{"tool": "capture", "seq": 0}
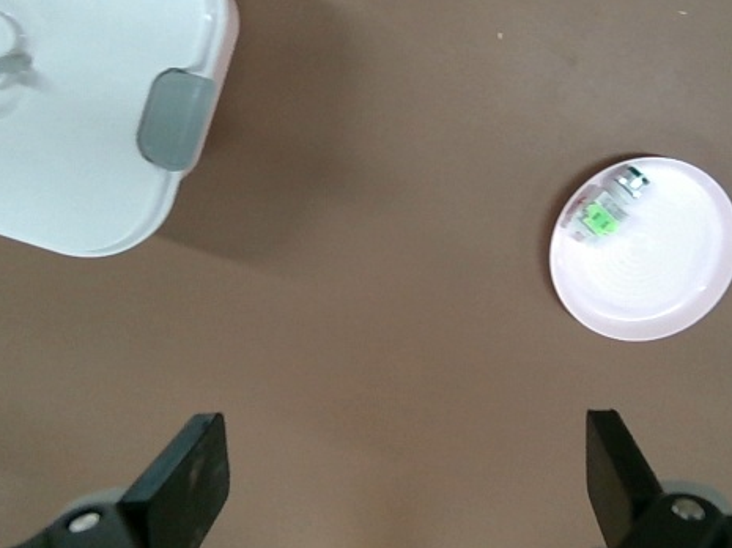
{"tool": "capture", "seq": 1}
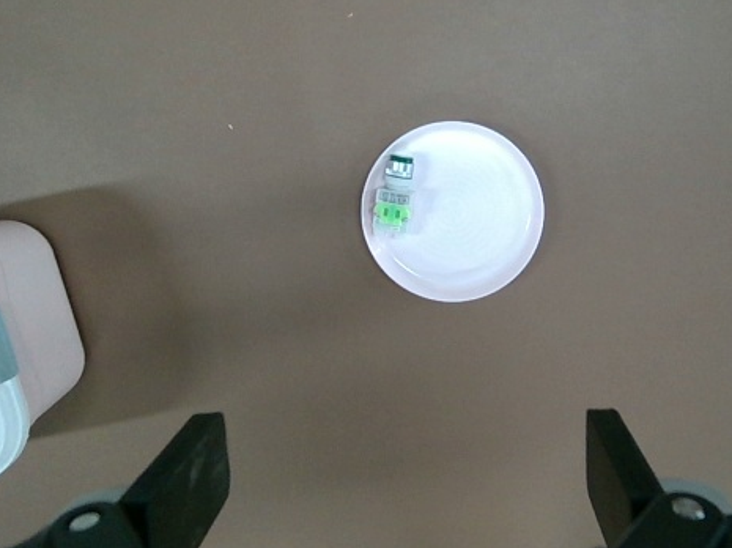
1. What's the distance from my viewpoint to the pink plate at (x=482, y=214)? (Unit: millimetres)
634 mm
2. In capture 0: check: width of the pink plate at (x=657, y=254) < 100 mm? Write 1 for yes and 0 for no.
0
